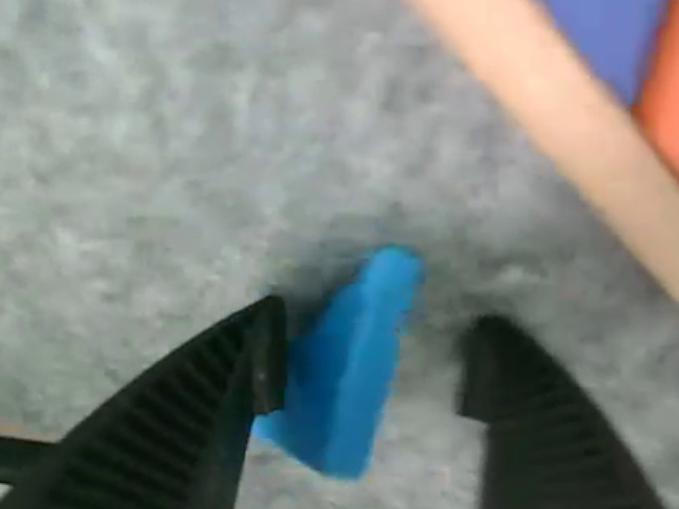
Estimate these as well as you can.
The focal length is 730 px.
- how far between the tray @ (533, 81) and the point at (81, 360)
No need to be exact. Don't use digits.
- nine centimetres
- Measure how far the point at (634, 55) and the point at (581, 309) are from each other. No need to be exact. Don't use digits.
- four centimetres
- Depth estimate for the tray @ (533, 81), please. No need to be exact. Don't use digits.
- nine centimetres
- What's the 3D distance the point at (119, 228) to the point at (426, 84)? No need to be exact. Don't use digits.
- five centimetres
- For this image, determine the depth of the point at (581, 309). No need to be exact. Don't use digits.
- eleven centimetres
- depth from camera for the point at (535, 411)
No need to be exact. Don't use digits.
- ten centimetres
